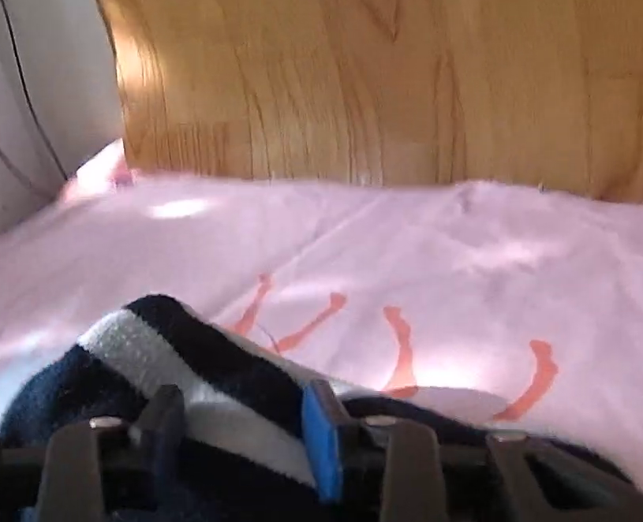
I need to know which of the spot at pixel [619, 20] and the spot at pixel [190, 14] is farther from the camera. the spot at pixel [190, 14]
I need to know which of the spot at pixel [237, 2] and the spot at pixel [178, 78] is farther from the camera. the spot at pixel [178, 78]
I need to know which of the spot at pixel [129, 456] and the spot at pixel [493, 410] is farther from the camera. the spot at pixel [493, 410]
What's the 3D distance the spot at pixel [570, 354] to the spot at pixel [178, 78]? 32.7 centimeters
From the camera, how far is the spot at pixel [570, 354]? 21.4 centimeters
